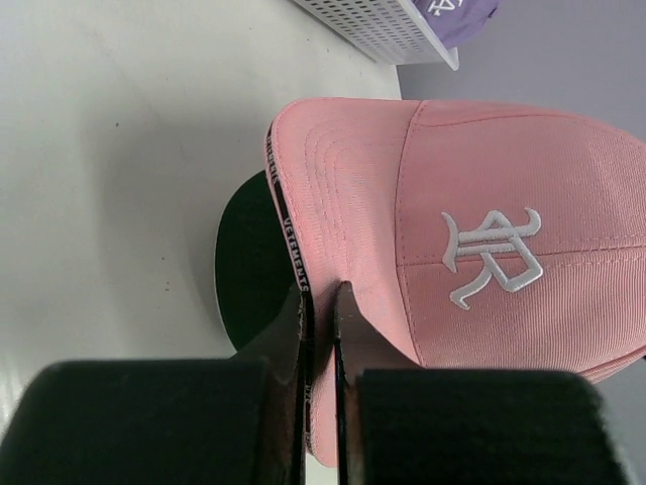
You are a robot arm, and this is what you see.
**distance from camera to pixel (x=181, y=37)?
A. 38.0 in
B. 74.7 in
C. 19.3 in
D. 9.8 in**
D. 9.8 in

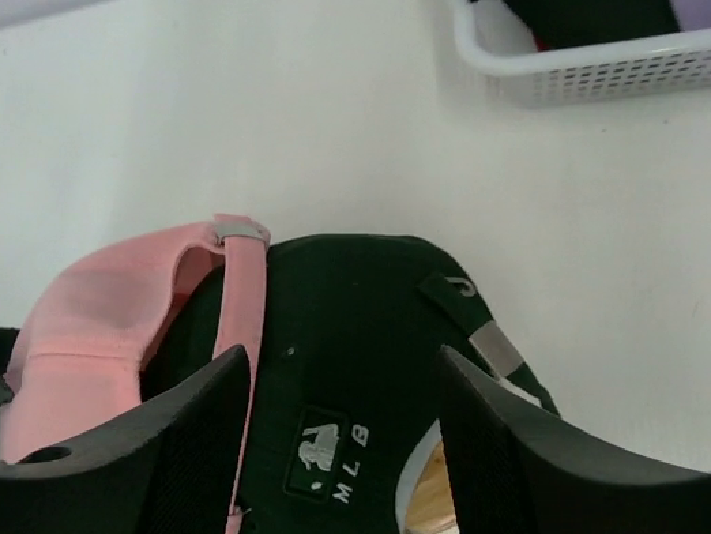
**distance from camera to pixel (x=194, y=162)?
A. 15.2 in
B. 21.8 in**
B. 21.8 in

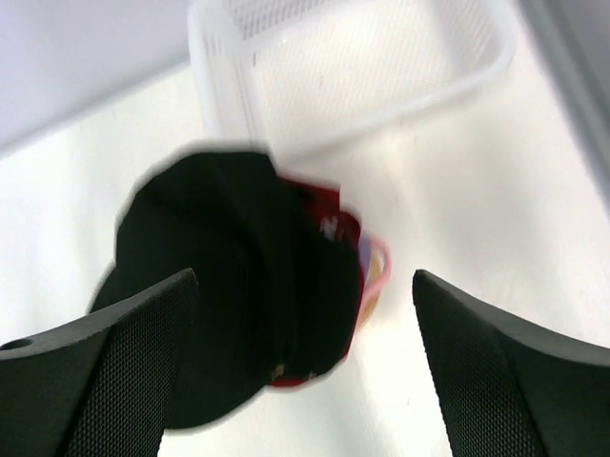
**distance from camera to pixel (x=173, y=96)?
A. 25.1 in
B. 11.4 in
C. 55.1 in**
A. 25.1 in

